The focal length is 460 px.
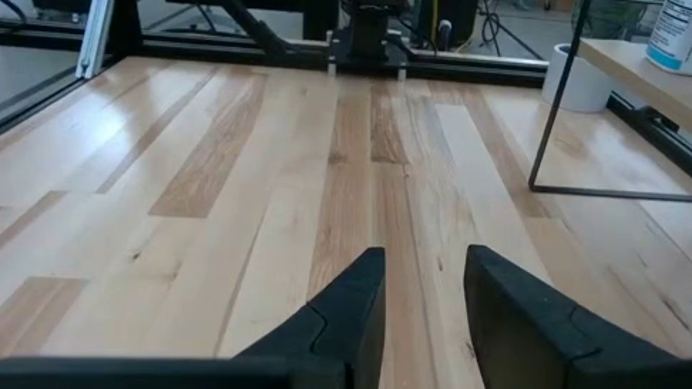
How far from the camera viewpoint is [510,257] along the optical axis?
0.351 meters

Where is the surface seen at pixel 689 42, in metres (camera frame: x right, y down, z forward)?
(0.221, -0.098, 0.278)

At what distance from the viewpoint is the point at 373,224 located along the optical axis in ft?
1.245

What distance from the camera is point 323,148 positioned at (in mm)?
493

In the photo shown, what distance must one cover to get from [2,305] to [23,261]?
0.134ft

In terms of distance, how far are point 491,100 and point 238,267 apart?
1.594ft

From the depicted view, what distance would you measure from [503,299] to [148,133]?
49.3cm

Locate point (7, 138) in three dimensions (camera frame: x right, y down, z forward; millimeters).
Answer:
(-329, -54, 473)

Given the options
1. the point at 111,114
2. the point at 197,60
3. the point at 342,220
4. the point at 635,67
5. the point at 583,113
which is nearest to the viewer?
the point at 635,67

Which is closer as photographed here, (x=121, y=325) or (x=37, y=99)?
(x=121, y=325)

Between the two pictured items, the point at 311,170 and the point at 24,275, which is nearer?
the point at 24,275

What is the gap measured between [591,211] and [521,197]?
0.212ft

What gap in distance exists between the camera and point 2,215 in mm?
365

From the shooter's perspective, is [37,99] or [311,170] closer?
[311,170]

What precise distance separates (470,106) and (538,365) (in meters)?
0.611

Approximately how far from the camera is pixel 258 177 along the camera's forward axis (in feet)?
1.429

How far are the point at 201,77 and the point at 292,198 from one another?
353 mm

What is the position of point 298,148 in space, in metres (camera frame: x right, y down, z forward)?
(-0.049, -0.048, 0.490)

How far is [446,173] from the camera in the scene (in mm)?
461

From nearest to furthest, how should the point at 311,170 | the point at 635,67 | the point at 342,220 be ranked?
the point at 635,67 < the point at 342,220 < the point at 311,170

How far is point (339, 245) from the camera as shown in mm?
354

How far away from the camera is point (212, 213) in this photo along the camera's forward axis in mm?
382

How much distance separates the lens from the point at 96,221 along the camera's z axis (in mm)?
366
